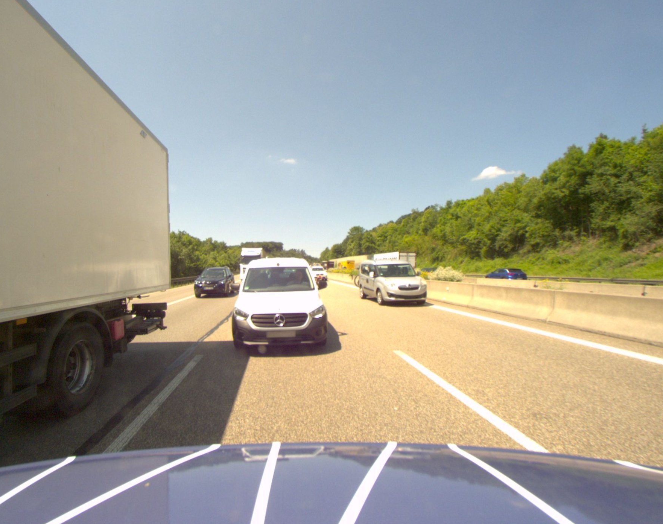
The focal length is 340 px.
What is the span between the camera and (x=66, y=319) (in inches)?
121

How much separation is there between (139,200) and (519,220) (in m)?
57.0

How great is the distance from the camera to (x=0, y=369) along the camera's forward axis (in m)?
2.53

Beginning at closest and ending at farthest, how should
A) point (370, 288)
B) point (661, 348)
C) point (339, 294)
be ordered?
point (661, 348), point (370, 288), point (339, 294)

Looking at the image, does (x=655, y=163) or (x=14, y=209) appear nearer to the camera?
(x=14, y=209)

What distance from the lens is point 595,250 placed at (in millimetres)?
44154

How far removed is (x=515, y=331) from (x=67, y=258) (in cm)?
945

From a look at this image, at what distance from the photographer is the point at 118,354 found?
4.71 m

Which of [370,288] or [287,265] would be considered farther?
[370,288]

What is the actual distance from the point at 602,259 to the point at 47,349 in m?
48.6

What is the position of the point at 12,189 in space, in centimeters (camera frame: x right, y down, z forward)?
(-266, -61, 246)

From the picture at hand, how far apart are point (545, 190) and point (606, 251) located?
449 inches

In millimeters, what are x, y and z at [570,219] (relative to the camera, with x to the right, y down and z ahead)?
(29692, -5313, 49924)

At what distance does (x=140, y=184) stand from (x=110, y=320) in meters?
2.47

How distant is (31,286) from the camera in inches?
102

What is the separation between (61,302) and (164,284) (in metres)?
3.07

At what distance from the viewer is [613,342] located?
769cm

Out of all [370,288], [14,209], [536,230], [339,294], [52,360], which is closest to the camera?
[14,209]

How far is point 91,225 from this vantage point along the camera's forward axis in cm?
360

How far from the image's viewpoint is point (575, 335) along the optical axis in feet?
27.7

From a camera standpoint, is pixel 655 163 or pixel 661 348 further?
pixel 655 163

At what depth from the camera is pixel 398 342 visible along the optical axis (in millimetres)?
7749

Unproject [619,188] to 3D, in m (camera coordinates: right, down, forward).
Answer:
(29.78, -7.69, 42.47)
